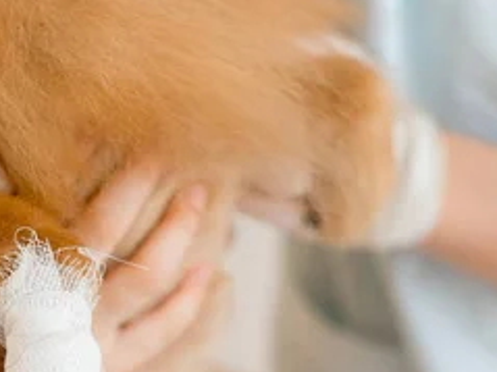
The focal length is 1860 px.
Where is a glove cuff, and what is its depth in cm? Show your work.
Position in the image: (412, 183)
Edges: (400, 250), (425, 115)
Apparent size = √((425 - 400)² + (250 - 115)²) = 137 px
True size ≈ 6.8 cm
Distance from the camera = focal length · true size / apparent size = 1860 · 6.8 / 137 = 92.3 cm
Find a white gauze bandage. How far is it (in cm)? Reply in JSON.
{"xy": [44, 362], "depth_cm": 70.9}
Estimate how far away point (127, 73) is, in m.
0.768
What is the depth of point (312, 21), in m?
0.846
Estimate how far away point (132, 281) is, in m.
0.815
